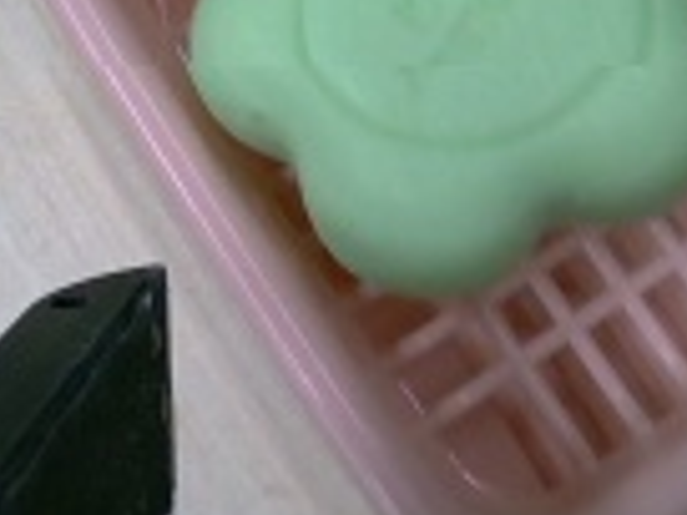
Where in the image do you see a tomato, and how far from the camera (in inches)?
no tomato in view
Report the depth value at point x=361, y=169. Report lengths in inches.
around 5 inches
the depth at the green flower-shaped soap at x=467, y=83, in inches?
around 5 inches
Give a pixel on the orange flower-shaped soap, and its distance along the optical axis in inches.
not in frame
